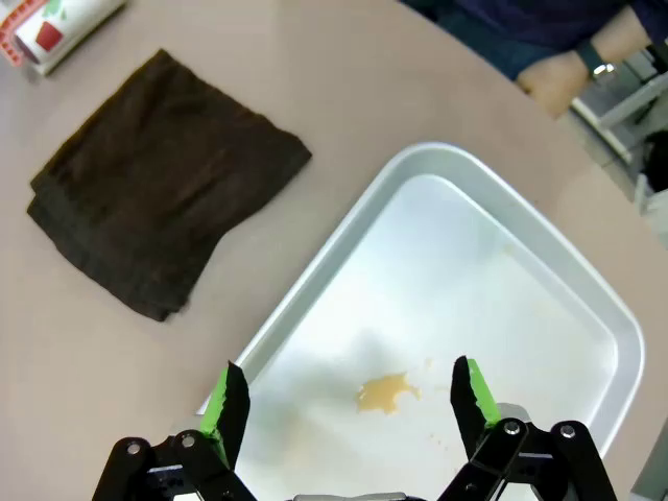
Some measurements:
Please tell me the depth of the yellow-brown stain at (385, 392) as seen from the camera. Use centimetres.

24.4 cm.

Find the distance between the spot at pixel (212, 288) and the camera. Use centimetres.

24.1 cm.

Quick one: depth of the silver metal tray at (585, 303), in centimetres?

27.9 cm.

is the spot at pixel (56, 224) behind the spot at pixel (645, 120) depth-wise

Nope.

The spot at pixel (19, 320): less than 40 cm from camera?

Yep.

